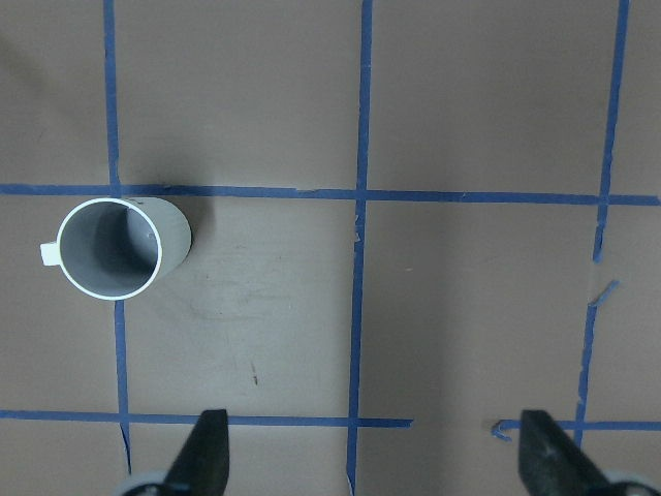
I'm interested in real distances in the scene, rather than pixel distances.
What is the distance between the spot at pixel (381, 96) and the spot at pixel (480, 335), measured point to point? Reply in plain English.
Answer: distance from the spot at pixel (381, 96) to the spot at pixel (480, 335) is roughly 0.258 m
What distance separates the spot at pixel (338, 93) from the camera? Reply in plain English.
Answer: The distance between the lens and the spot at pixel (338, 93) is 0.456 m.
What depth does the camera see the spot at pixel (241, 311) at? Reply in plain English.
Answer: In camera coordinates, the spot at pixel (241, 311) has a depth of 0.486 m.
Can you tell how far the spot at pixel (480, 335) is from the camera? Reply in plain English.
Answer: From where the picture was taken, the spot at pixel (480, 335) is about 0.491 m away.
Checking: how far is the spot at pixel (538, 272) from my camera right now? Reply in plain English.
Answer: Relative to the camera, the spot at pixel (538, 272) sits at a depth of 0.482 m.
